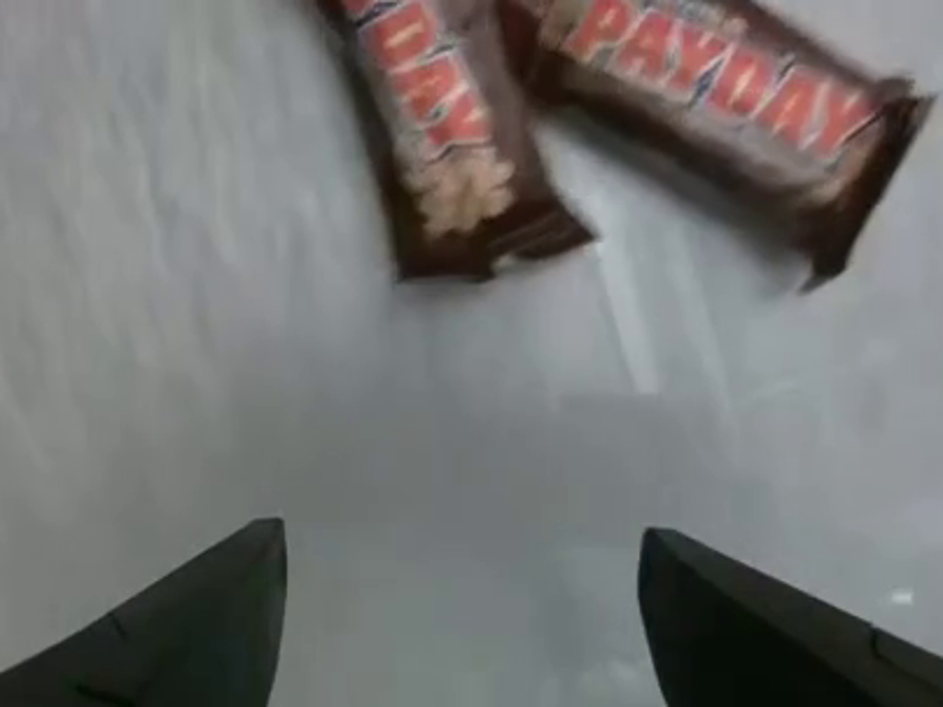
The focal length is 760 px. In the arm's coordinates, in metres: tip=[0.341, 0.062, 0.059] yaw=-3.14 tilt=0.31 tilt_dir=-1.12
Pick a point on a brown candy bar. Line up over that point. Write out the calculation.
Brown candy bar: at (477, 213)
Spot straight below the gripper: (484, 484)
Gap right in the picture ≈ -0.002 m
Gap up in the picture ≈ 0.055 m
Picture right, in the arm's axes = (cos(yaw), sin(yaw)) = (cos(-3.14), sin(-3.14)) = (-1.000, -0.002)
Picture up, in the arm's axes = (-sin(yaw), cos(yaw)) = (0.002, -1.000)
Move = gap right × picture right + gap up × picture up = -0.002 × (-1.000, -0.002) + 0.055 × (0.002, -1.000) = (0.002, -0.055) m
New position = tip + move = (0.341, 0.062) + (0.002, -0.055) = (0.343, 0.007) m
Distance to move = √(0.002² + (-0.055)²) = 0.055 m
Lined up before moving (within 0.02 m)? 0.055 ≥ 0.02, so no
